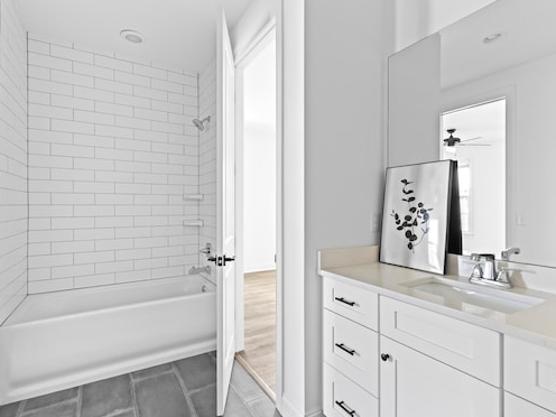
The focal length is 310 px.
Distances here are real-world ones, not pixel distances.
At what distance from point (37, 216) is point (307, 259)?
2.48 m

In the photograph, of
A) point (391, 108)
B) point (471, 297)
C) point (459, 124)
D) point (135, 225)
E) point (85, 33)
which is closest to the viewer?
point (471, 297)

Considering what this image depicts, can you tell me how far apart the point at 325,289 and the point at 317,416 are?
678 millimetres

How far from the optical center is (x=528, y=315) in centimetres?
97

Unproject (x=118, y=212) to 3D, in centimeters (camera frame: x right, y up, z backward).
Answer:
(-154, -4, -306)

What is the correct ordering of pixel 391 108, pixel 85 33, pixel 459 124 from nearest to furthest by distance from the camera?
1. pixel 459 124
2. pixel 391 108
3. pixel 85 33

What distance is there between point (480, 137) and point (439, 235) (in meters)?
0.51

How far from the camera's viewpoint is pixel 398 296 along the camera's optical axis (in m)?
1.24

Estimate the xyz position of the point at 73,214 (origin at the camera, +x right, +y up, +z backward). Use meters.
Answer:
(-1.86, -0.06, -2.88)

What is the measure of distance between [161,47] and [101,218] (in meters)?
1.68

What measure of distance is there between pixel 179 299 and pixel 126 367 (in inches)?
23.0

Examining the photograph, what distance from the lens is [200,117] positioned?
3393mm

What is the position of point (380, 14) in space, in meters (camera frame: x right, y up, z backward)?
(0.62, 1.17, -1.89)

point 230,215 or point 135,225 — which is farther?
point 135,225

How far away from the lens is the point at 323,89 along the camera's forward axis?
169 cm

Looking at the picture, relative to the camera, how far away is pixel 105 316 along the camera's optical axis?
225 centimetres

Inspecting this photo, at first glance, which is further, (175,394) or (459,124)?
(175,394)

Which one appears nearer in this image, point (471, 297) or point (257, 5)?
point (471, 297)

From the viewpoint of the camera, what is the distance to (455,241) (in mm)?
1595

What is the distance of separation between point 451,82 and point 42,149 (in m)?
3.14

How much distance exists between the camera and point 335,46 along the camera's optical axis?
5.66ft

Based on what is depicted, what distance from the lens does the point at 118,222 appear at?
3.06 metres

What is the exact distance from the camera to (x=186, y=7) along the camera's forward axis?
2.28 metres
